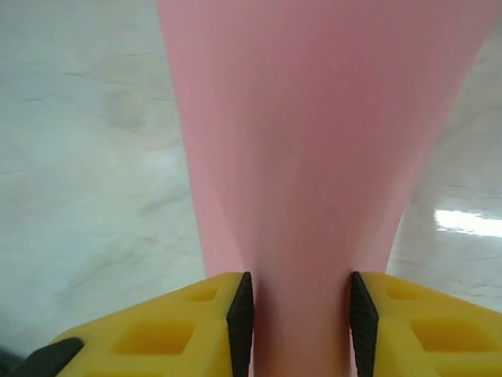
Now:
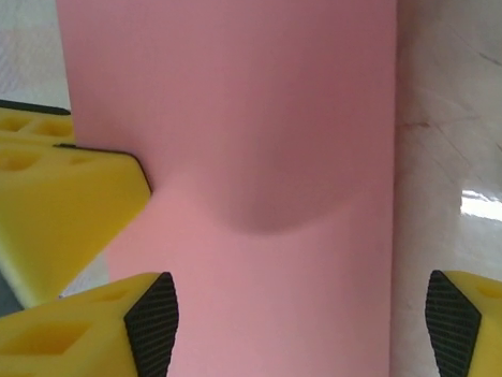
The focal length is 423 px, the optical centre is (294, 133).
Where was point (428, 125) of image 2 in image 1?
out of view
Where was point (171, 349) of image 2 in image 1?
on the gripper
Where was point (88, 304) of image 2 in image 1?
on the gripper
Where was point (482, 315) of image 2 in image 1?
on the gripper
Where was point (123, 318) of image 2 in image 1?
on the gripper
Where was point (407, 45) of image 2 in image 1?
out of view
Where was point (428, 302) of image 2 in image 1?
on the gripper
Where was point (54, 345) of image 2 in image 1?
on the gripper
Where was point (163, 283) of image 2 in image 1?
on the gripper
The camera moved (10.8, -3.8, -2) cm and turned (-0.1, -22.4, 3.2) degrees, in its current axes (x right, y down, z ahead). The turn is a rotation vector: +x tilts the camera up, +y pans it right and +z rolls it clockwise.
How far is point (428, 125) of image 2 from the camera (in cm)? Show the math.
In image 1: out of view, so can't triangulate
Estimated depth ≈ 10.7 cm
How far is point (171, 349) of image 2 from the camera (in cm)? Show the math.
In image 1: it moves with the camera, so can't triangulate
Estimated depth ≈ 9.1 cm
